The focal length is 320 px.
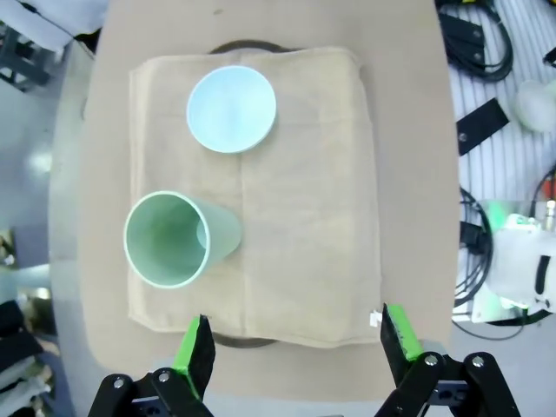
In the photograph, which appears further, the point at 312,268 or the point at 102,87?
the point at 102,87

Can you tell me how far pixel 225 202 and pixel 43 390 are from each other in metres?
2.179

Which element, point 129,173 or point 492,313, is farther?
point 492,313

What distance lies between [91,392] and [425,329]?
6.482ft

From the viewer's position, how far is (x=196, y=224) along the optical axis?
0.418 m

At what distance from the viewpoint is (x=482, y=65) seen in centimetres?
50.0

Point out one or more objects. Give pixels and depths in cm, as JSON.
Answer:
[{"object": "mat", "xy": [304, 191], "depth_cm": 40.6}]

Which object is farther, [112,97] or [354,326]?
[112,97]

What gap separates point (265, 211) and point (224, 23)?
30.6cm

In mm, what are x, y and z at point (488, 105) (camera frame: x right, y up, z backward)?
(421, 215, -503)

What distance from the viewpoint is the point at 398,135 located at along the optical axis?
1.318 ft

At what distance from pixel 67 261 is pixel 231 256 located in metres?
1.574

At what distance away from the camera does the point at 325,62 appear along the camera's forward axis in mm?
391

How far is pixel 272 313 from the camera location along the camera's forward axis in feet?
1.350

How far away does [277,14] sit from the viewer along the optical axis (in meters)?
0.422

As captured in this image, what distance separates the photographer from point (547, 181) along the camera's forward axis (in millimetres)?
467

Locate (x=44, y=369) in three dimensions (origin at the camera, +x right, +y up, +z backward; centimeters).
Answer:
(-158.2, -106.4, -153.4)

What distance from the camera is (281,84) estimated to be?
0.410 metres
